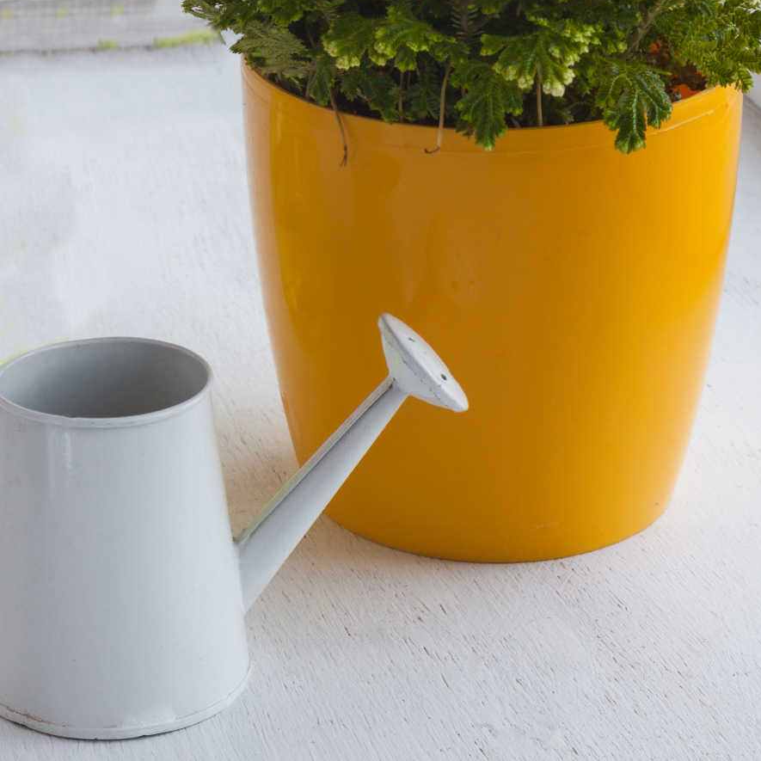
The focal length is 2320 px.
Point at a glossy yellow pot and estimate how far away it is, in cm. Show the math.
Location: (500, 310)
Edge pixels: (253, 189), (691, 411)
Span in the image = √((691 − 253)² + (411 − 189)²) = 491 px
Actual span ≈ 14.9 cm
Depth = focal length × actual span ÷ span in the image = 2320 × 14.9 ÷ 491 = 70.4 cm
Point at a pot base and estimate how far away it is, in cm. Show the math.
Location: (500, 558)
Edge pixels: (340, 525), (662, 516)
Span in the image = √((662 − 340)² + (525 − 516)²) = 322 px
Actual span ≈ 10.4 cm
Depth = focal length × actual span ÷ span in the image = 2320 × 10.4 ÷ 322 = 74.9 cm
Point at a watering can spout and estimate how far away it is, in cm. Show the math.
Location: (343, 454)
Edge pixels: (241, 591), (430, 347)
Span in the image = √((430 − 241)² + (591 − 347)²) = 309 px
Actual span ≈ 8.9 cm
Depth = focal length × actual span ÷ span in the image = 2320 × 8.9 ÷ 309 = 66.8 cm
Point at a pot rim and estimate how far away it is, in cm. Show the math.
Location: (467, 144)
Edge pixels: (249, 91), (740, 96)
Span in the image = √((740 − 249)² + (96 − 91)²) = 491 px
Actual span ≈ 14.4 cm
Depth = focal length × actual span ÷ span in the image = 2320 × 14.4 ÷ 491 = 68.0 cm
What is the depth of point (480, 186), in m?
0.677
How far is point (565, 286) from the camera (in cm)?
69.2
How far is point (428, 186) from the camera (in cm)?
68.0
